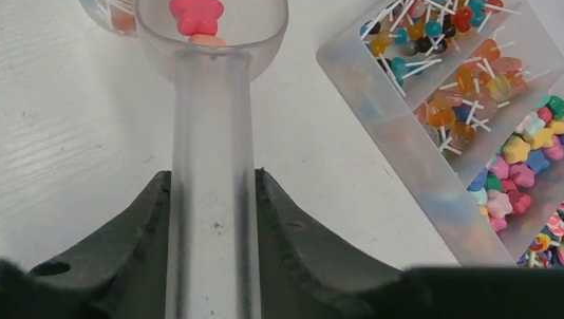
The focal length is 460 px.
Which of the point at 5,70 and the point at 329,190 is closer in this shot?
the point at 5,70

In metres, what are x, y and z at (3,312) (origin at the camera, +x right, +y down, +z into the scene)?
(-0.022, 0.012, 0.034)

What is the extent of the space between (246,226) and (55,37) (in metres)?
0.236

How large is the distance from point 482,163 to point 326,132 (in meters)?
0.119

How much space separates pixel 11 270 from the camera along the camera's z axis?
0.036 meters

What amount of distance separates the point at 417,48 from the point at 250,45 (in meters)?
0.284

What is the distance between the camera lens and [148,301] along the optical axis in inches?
3.23

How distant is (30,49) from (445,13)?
33.9cm

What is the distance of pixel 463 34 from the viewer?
413 mm

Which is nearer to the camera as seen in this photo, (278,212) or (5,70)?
(278,212)

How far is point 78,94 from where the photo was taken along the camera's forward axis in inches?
11.39

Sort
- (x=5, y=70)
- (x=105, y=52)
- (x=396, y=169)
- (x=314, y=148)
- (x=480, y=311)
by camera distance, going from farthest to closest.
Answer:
(x=396, y=169)
(x=314, y=148)
(x=105, y=52)
(x=5, y=70)
(x=480, y=311)

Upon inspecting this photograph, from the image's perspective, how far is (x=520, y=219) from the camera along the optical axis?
414 mm

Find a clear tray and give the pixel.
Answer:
[360, 98]

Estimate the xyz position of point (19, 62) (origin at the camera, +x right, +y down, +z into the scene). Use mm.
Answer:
(-171, -63, 274)

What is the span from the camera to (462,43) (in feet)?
1.311

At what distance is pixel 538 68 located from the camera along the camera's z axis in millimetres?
433

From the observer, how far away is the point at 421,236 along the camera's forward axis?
0.408m
